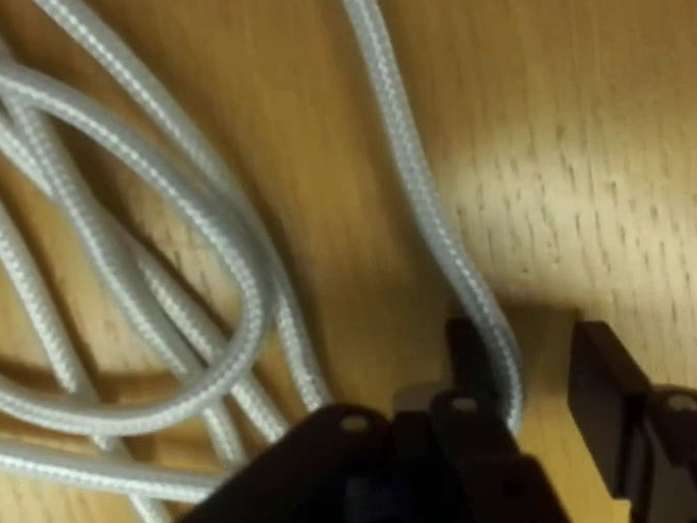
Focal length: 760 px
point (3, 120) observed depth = 16 cm
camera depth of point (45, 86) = 15 cm
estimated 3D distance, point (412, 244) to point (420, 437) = 5 cm
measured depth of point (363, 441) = 11 cm
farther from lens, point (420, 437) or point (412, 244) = point (412, 244)
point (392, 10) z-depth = 16 cm
